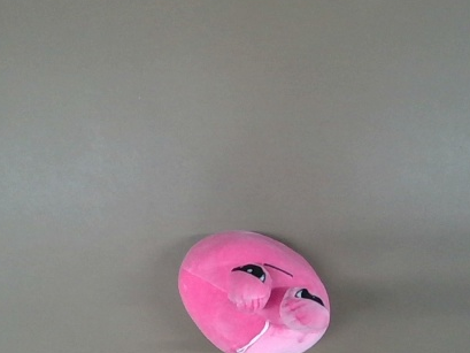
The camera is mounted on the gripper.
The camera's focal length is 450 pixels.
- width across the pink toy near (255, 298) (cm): 17
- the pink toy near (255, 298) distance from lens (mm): 426
